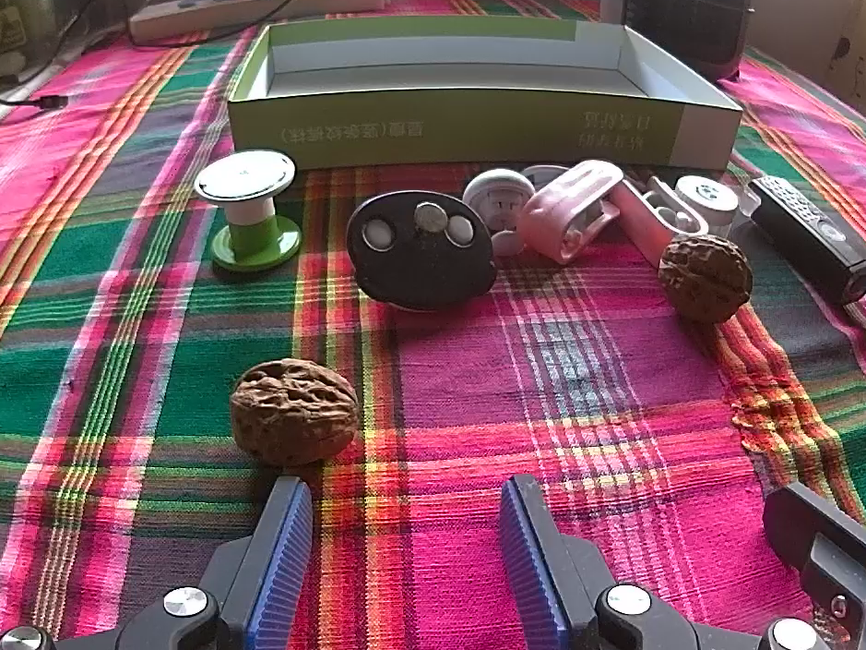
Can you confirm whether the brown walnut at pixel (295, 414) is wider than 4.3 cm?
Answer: Nope.
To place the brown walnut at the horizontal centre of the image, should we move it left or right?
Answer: Right.
